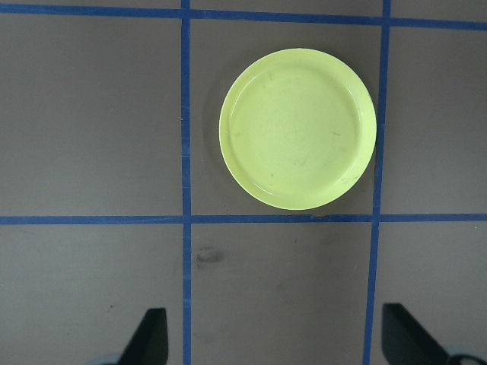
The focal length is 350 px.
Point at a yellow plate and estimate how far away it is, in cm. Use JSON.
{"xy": [298, 114], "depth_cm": 42.4}
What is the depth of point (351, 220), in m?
0.449
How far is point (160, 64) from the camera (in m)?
0.406
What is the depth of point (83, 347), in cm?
44.1
